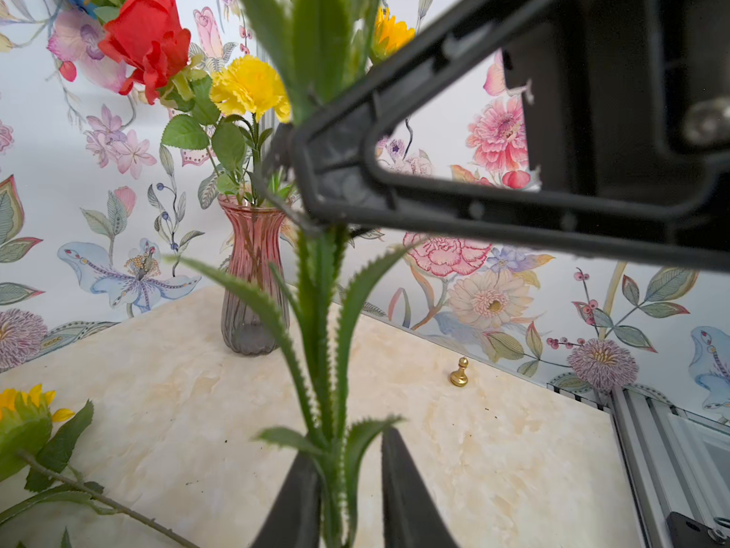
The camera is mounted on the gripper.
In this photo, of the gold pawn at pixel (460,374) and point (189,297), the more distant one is point (189,297).
